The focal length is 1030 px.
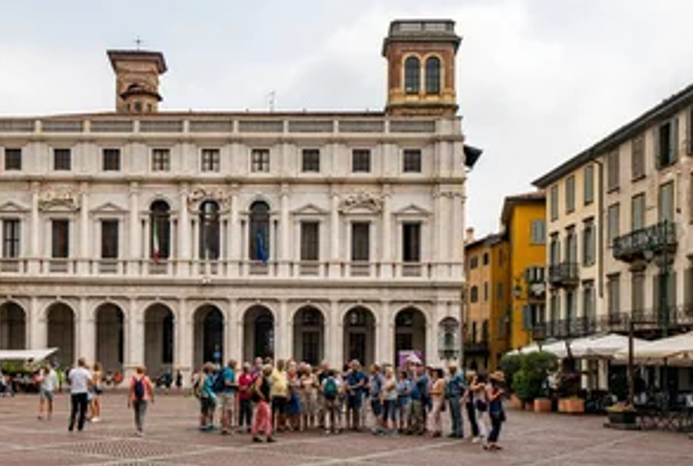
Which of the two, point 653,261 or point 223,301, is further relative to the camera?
point 223,301

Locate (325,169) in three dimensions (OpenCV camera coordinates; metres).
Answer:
(-1.22, -3.58, 57.59)

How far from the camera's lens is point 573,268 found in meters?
47.9

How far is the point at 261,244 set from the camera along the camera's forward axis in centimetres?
5634

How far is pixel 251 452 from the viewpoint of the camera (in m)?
17.8

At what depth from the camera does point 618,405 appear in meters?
27.1

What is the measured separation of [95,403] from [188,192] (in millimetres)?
31333

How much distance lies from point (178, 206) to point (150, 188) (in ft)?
6.35

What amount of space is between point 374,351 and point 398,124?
12780 millimetres

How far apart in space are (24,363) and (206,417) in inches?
1298

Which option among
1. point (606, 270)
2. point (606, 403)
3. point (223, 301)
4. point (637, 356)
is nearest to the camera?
point (637, 356)

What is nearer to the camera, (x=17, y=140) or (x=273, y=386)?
(x=273, y=386)

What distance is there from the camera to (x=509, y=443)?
68.9 feet

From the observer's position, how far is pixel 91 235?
188ft

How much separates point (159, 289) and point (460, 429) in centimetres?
3646

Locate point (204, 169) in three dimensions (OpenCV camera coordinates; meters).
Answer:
(-8.03, -3.60, 57.72)

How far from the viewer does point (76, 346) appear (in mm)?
56497

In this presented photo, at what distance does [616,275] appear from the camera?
42.6 metres

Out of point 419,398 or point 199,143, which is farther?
point 199,143

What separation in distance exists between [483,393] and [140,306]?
3890 cm

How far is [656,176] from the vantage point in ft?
128

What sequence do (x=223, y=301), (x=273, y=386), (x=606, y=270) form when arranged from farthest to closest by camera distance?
1. (x=223, y=301)
2. (x=606, y=270)
3. (x=273, y=386)

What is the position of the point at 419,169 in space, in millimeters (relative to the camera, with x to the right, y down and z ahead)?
(4085, -3581, 57810)
